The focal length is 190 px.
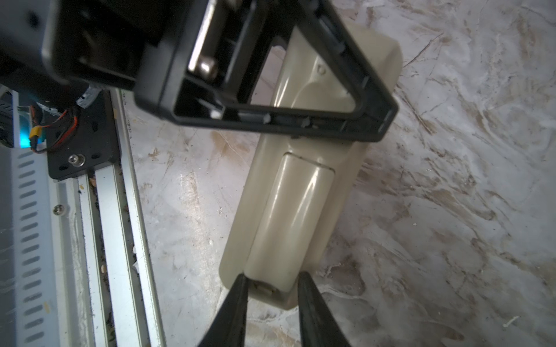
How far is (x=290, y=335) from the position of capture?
0.180 meters

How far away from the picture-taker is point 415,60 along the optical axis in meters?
0.247

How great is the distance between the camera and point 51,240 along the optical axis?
0.658ft

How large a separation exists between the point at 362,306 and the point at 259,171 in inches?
7.01

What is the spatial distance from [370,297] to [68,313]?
28.7 cm

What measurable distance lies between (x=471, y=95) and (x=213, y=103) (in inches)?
12.43

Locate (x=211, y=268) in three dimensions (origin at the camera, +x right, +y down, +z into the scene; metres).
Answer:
(-0.062, 0.091, 0.194)

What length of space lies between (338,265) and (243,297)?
14.4cm

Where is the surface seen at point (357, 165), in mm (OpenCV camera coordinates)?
(38, -2, 89)

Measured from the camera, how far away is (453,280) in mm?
189

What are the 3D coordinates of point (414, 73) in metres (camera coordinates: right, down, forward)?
(0.175, -0.113, 0.242)

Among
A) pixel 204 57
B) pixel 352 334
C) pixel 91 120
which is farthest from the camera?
pixel 91 120

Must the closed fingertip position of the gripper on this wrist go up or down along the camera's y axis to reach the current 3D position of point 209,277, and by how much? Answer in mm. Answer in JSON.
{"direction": "down", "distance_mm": 48}

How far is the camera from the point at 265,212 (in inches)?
3.41

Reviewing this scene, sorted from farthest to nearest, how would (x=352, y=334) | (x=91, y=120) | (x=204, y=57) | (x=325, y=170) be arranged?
(x=91, y=120) → (x=352, y=334) → (x=325, y=170) → (x=204, y=57)

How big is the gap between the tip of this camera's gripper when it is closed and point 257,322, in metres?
0.122

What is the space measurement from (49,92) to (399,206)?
37.5 centimetres

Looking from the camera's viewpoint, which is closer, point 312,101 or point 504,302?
point 312,101

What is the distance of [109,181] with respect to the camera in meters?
0.217

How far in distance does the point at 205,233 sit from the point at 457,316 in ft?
0.828

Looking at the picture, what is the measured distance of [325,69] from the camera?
0.249 ft

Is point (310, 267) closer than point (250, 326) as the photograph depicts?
Yes

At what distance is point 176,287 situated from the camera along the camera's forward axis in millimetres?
191

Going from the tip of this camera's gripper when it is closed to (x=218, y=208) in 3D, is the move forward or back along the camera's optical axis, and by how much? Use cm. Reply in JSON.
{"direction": "forward", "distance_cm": 11.4}

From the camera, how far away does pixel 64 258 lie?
19.6cm

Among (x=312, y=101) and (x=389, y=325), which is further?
(x=389, y=325)

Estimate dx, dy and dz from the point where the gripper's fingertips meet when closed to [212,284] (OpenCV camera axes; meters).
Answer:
(-0.059, 0.053, 0.097)
